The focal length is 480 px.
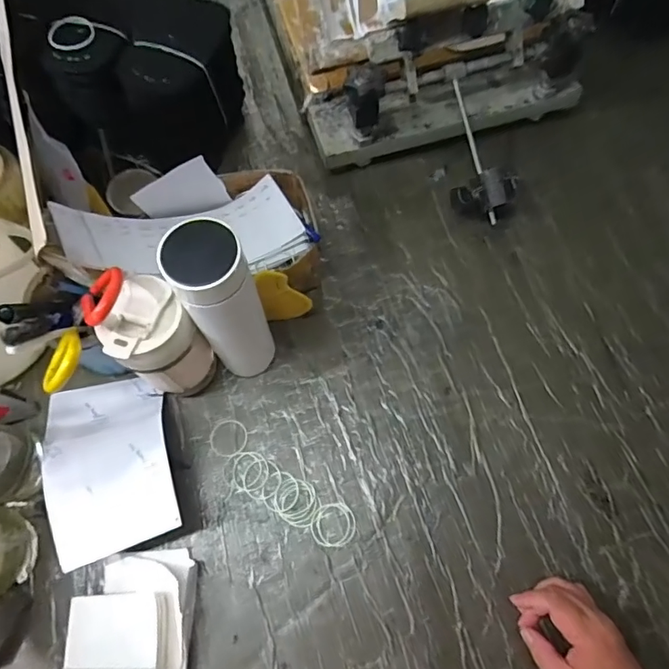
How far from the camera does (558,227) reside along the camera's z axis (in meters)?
0.618

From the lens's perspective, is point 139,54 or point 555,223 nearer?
point 139,54

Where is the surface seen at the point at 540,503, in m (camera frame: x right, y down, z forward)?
(0.219, 0.179, 0.514)

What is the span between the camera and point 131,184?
567mm

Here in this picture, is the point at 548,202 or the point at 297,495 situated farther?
the point at 548,202

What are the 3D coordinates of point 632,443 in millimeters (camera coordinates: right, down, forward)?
(329, 120, 533)

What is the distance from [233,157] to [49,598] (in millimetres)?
572

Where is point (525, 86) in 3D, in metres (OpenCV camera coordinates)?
(0.257, -0.335, 0.653)

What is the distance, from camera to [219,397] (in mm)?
561

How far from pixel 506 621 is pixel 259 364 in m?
0.360

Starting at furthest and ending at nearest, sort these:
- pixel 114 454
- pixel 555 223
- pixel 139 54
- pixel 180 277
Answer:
pixel 555 223
pixel 139 54
pixel 114 454
pixel 180 277

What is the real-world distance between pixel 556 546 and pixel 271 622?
29.9 cm

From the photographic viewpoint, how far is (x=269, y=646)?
46.9cm

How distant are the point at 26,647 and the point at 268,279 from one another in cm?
43.0

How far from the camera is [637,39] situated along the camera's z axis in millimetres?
717

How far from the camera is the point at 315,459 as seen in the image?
534mm

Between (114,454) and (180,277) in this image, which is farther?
(114,454)

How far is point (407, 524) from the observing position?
1.670 feet

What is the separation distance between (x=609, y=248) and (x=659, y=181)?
11.6cm

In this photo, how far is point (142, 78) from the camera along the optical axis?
1.738 feet

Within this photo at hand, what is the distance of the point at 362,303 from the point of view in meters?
0.604

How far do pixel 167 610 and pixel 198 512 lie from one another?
0.092 meters

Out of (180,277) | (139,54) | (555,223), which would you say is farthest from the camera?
(555,223)
